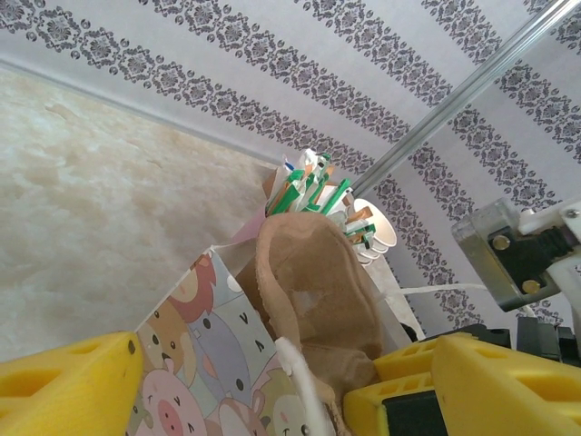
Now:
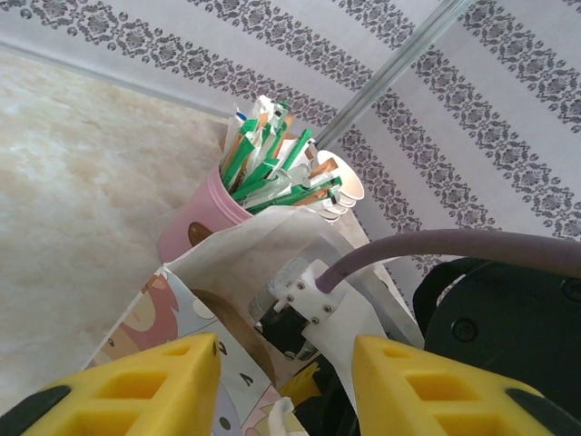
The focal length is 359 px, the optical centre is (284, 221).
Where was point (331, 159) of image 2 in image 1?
[367, 207]
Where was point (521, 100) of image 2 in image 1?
[557, 160]
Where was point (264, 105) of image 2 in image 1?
[309, 157]
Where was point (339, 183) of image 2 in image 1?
[373, 229]
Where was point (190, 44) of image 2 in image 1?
[244, 97]
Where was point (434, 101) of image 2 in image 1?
[470, 156]
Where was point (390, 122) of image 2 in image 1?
[426, 174]
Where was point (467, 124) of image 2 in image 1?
[502, 181]
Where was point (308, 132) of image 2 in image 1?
[346, 181]
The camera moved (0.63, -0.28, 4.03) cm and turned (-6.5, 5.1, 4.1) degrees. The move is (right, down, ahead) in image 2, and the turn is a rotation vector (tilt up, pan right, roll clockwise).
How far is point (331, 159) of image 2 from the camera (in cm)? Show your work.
Match in image 1: (367, 207)
Lens distortion: small
Corrected for the turn = (367, 207) rotated by (6.5, -5.1, -4.1) degrees = (332, 162)
Shift in y = 162 − 159 = 3 px, too small to triangulate
Depth by eye ≈ 41.6 cm
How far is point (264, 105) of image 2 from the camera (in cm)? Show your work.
Match in image 1: (309, 157)
Lens distortion: small
Corrected for the turn = (309, 157) rotated by (6.5, -5.1, -4.1) degrees = (271, 114)
Shift in y = 114 − 105 = 9 px, too small to triangulate
Depth by eye ≈ 36.9 cm
